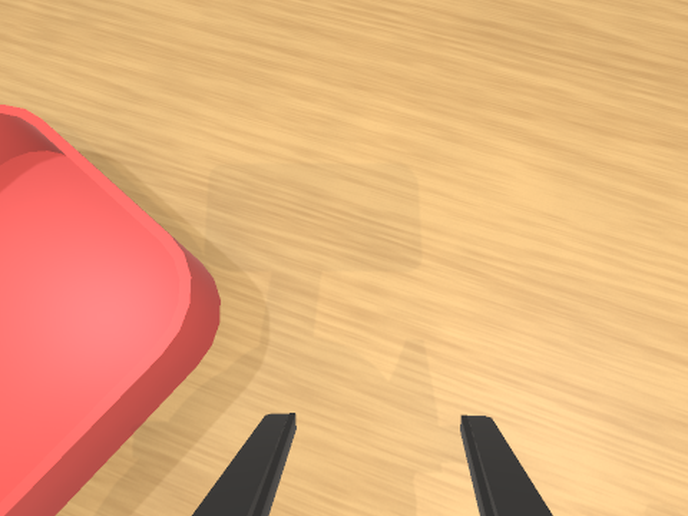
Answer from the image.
**How much deeper does the point at [166, 267] sit in the image than the point at [154, 383]? Give it in centimeters.**
3.2

**Where along the depth axis is the tray at [32, 334], counting from the camera? Give it in centimeters.**
20.6

**Need depth of the point at [89, 208] from the camera. Give it in centimeters.**
22.3

**Let me check the distance from the point at [89, 208] to the tray at [32, 334]. Give it in centimeters.**
5.6

